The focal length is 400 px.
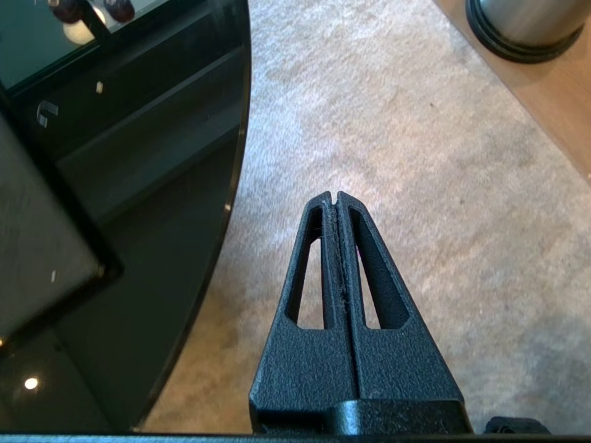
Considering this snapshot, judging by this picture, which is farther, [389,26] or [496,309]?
[389,26]

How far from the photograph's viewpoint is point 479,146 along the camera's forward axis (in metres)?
0.73

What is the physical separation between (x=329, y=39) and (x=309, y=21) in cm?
5.4

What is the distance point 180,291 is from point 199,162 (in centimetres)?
8.4

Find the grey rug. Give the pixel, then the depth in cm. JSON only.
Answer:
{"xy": [398, 153], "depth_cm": 73.2}

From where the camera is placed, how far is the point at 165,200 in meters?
0.26

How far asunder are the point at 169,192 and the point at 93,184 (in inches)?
1.99

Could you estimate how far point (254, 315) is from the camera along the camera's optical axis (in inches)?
26.38

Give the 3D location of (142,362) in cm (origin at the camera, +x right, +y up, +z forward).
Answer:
(-9.3, -8.6, 24.3)

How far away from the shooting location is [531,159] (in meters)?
0.73

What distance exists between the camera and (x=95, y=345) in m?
0.24

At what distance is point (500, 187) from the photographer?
72.0 cm

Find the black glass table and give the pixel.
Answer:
(151,185)

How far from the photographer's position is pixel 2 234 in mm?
253

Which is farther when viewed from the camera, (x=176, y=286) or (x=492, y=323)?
(x=492, y=323)

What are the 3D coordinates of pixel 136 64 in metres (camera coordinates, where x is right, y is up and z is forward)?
(-0.110, 0.108, 0.280)

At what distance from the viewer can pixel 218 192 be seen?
26.0cm

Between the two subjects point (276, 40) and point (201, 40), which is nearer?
point (201, 40)

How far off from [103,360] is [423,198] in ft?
1.96
